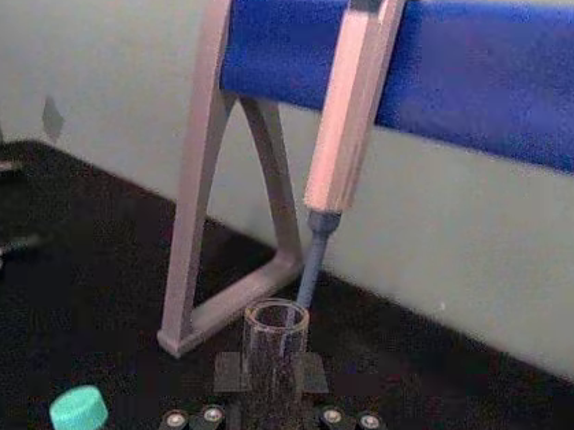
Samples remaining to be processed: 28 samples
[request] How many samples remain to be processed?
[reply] There are 28 samples remaining to be processed.
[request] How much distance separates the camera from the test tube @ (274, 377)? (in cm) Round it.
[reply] 14 cm
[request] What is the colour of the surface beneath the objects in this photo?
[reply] The surface is black.
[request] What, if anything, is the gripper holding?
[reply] The gripper is holding a clear, open-topped tube.
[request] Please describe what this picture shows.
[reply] A gripper holds a clear tube beneath a pale, slender tool with a narrow tip, with a grey stand, a blue panel and a teal cap-like object nearby.
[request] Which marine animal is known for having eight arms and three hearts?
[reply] The octopus
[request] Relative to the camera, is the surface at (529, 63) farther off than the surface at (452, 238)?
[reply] nope
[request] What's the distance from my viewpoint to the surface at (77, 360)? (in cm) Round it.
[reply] 41 cm
